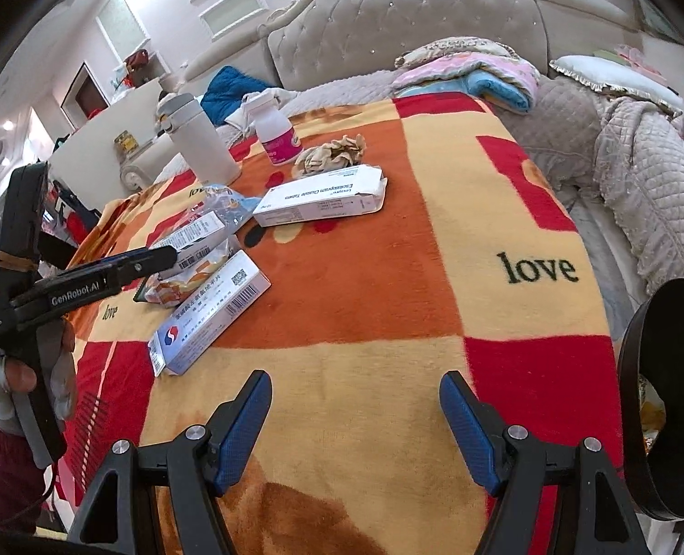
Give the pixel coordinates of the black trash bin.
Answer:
(669, 399)

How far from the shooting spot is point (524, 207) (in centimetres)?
18.0

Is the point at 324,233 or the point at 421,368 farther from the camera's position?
the point at 324,233

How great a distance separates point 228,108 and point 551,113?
1619 mm

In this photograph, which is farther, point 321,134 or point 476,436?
point 321,134

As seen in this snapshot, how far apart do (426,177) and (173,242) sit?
0.230 metres

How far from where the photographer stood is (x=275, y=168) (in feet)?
1.204

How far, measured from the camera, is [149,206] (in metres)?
0.540

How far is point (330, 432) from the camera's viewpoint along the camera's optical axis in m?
0.129

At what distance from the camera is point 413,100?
39.4 cm

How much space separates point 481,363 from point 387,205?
0.475 ft

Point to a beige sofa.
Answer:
(646, 171)

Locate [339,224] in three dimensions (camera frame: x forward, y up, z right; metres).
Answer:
(0.232, 0.044, -0.002)

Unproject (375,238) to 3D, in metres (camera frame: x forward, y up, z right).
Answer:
(0.205, 0.028, 0.024)

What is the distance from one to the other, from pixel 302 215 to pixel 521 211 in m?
0.183

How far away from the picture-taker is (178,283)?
210 mm

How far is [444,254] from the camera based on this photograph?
0.176 meters

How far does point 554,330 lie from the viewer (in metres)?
0.122

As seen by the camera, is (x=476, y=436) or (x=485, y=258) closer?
(x=476, y=436)
